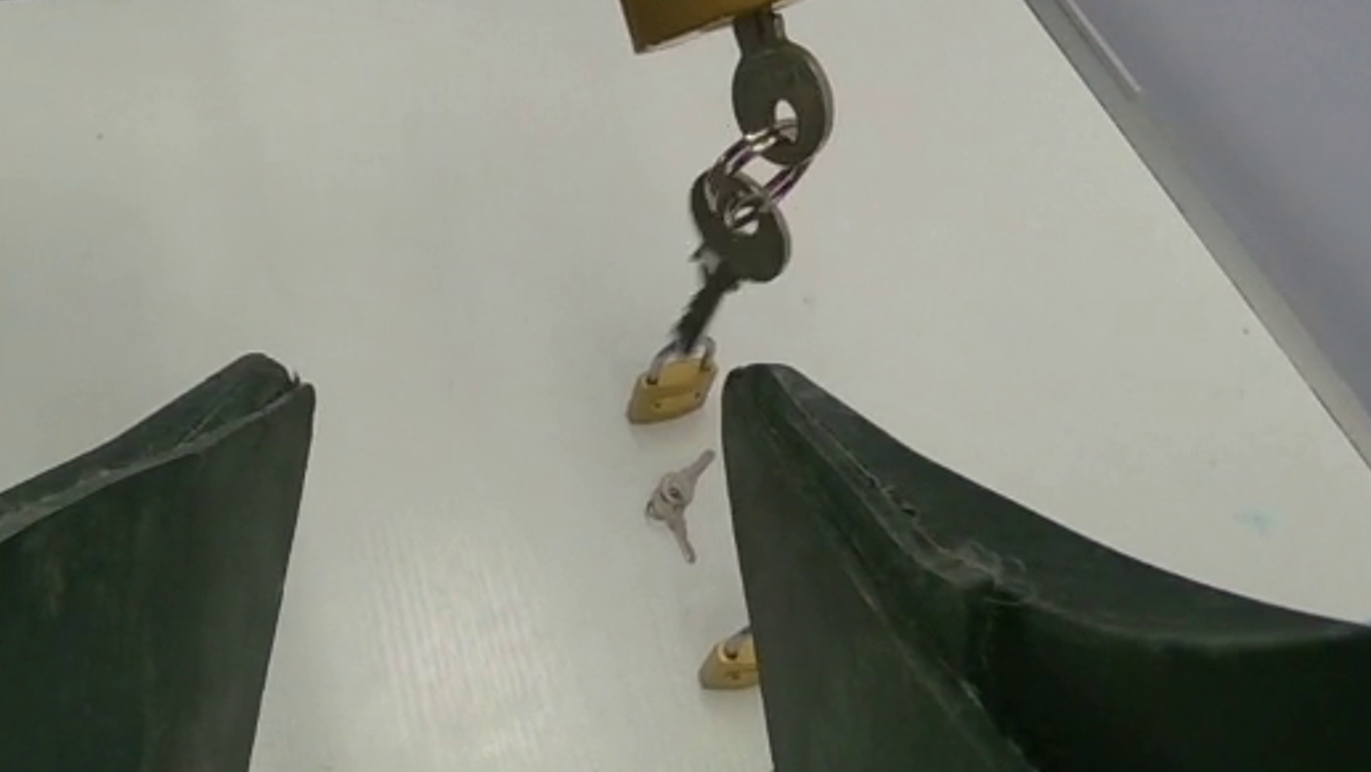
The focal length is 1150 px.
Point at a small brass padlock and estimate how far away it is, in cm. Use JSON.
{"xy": [674, 383], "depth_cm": 50.6}
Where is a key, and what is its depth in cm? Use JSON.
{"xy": [674, 489], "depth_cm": 50.3}
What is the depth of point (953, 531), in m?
0.087
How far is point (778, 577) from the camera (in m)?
0.120
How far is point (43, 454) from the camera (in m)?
0.489
